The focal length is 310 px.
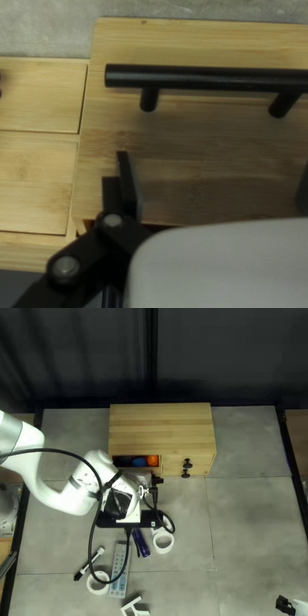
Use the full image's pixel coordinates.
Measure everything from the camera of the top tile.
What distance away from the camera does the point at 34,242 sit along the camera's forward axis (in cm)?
21.5

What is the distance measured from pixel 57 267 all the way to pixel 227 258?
0.049 meters

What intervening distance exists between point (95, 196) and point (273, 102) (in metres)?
0.106

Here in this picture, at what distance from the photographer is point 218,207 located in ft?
0.496

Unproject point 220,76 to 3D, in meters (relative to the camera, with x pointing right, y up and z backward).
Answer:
(0.031, 0.036, -0.151)

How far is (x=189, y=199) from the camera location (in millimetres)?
151

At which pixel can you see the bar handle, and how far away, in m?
(233, 79), 0.152 m

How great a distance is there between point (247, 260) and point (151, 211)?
7.4 cm

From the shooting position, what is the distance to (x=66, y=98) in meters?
0.267

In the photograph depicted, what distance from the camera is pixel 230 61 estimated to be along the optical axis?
0.189 metres

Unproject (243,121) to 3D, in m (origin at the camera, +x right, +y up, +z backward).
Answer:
(0.047, 0.017, -0.173)

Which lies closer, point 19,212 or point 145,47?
point 145,47

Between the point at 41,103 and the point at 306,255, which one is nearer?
the point at 306,255

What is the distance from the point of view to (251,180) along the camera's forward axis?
15.9 cm

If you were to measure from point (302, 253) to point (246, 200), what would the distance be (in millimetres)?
75

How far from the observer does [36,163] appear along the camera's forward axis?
0.239m

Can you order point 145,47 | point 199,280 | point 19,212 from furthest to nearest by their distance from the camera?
point 19,212, point 145,47, point 199,280

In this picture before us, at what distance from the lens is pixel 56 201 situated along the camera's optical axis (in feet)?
0.744
